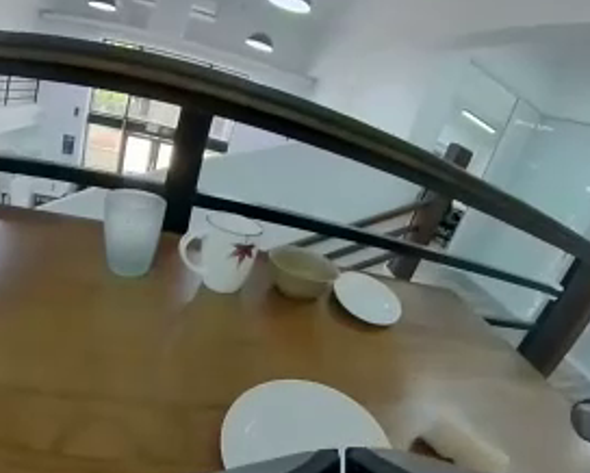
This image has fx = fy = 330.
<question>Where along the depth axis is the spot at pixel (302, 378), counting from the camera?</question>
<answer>That's 33.0 cm.</answer>
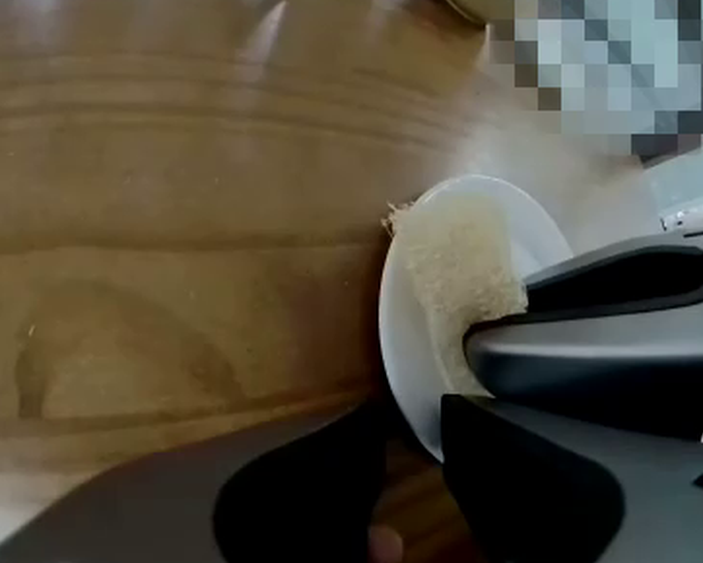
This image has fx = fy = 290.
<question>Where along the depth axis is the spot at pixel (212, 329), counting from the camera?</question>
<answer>That's 9.4 cm.</answer>
